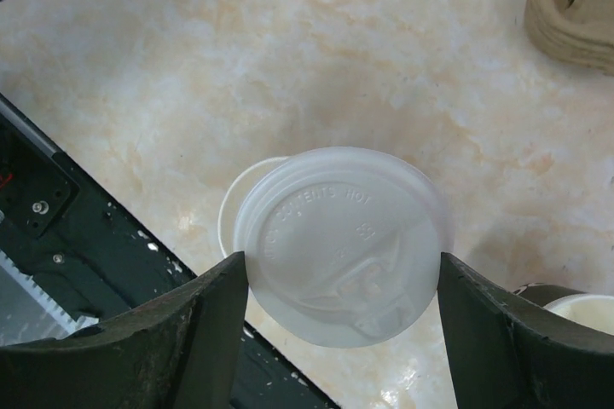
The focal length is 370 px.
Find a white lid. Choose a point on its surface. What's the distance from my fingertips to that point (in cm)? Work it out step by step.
Where the fingertips would meet: at (345, 258), depth: about 14.9 cm
White lid: at (343, 232), depth: about 14.2 cm
Forward = object depth - fingertip depth = 14.2 - 14.9 = -0.7 cm
Right of the fingertips: about -0.1 cm
Down from the fingertips: about -1.1 cm
Total distance = sqrt(forward^2 + right^2 + down^2) = sqrt((-0.7)^2 + (-0.1)^2 + (-1.1)^2) = 1.3 cm
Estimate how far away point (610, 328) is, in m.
0.21
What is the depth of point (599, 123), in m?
0.30
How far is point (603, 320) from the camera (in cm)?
20.7
